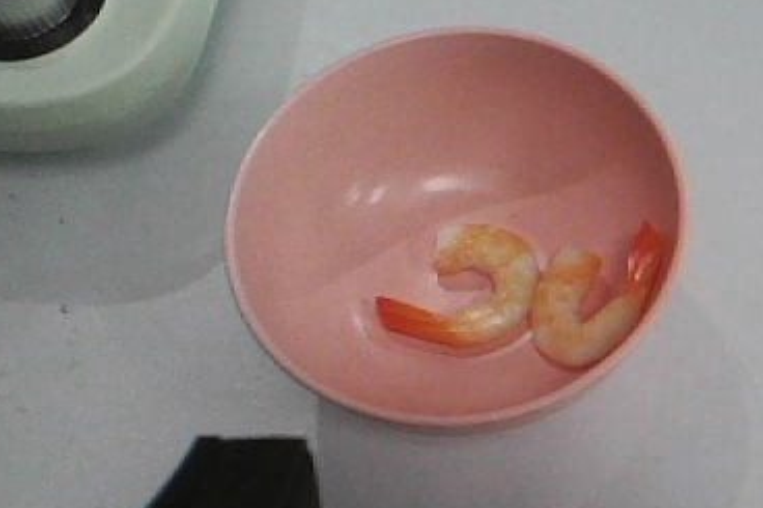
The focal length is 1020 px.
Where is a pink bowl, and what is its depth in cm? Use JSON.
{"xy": [444, 127], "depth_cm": 34.5}
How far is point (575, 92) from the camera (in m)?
0.329
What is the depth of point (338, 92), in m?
0.326
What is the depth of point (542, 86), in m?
0.333
